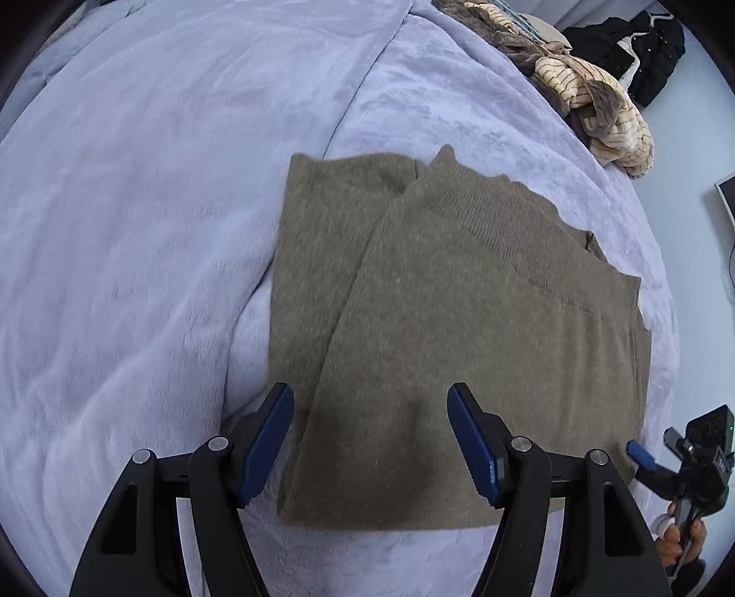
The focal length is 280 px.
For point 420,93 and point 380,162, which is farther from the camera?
point 420,93

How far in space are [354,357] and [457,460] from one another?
0.10 meters

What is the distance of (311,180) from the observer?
16.2cm

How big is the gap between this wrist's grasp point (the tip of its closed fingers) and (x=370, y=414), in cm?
2.4

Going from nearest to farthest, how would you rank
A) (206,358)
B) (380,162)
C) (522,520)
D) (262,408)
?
(522,520), (262,408), (206,358), (380,162)

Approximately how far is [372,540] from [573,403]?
204 millimetres

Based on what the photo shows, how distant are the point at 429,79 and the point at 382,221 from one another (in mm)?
247

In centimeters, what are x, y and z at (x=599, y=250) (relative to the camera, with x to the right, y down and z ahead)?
(26.3, -7.5, 24.2)

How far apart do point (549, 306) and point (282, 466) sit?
0.771 feet

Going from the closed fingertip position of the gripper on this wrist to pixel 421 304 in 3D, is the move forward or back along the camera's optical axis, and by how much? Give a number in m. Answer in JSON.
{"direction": "forward", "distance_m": 0.036}

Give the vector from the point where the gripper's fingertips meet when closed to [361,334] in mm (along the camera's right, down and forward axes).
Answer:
(-5, -25, 21)

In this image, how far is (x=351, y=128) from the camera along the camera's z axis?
0.648ft

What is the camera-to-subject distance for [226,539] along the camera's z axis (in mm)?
39

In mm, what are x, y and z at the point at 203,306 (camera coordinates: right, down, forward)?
(-89, -5, 133)

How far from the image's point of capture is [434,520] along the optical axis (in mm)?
147

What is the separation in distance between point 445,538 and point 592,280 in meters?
0.28

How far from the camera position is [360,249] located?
163 mm

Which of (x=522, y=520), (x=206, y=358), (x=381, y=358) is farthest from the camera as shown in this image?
(x=381, y=358)

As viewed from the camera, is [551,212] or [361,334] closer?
[361,334]

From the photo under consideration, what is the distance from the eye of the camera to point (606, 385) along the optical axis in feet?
0.73

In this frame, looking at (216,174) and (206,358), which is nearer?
(206,358)

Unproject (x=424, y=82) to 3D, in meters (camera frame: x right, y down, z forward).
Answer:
(0.063, -0.269, 0.243)

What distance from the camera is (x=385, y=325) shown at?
15.7 centimetres

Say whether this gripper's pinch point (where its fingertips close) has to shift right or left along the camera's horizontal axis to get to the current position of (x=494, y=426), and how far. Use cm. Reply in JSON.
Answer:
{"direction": "right", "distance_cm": 4.1}

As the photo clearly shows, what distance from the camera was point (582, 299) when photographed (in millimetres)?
226

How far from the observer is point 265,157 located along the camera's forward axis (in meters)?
0.17

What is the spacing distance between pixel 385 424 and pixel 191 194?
187mm
